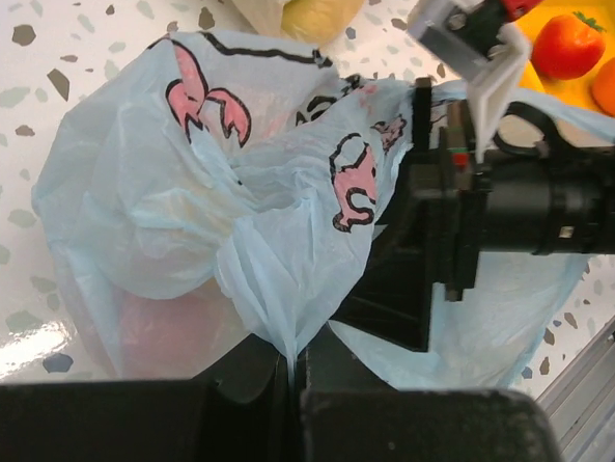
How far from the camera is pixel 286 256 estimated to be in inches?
4.35

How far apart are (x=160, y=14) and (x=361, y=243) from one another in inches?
12.88

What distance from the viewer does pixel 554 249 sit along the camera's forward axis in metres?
0.199

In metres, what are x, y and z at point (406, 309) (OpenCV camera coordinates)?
(0.051, 0.041, 0.207)

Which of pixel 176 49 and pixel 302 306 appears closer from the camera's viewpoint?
pixel 302 306

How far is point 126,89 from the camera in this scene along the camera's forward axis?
164 millimetres

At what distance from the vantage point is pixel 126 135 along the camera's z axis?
0.156m

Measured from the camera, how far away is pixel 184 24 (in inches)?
13.92

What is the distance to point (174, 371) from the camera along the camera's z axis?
0.253 m

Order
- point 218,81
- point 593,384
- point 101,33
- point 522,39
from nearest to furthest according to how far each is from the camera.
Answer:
1. point 522,39
2. point 218,81
3. point 101,33
4. point 593,384

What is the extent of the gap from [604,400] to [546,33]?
1.377ft

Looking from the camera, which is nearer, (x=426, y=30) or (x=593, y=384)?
(x=426, y=30)

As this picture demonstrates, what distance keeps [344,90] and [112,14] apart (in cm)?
24.7

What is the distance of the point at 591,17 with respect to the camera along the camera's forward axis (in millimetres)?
600

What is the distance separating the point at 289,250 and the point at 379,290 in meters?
0.108

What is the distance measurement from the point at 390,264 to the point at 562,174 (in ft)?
0.307

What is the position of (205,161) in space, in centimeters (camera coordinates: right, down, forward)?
(-3.9, -2.7, 15.6)

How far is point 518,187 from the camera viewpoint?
19.1 cm

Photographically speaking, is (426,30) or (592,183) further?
(592,183)

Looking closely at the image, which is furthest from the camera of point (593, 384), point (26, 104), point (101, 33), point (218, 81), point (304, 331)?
point (593, 384)

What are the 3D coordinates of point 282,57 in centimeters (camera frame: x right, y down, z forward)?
(-1.2, -8.2, 19.1)

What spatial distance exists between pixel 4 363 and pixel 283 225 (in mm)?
229

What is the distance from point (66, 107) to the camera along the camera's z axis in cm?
29.9
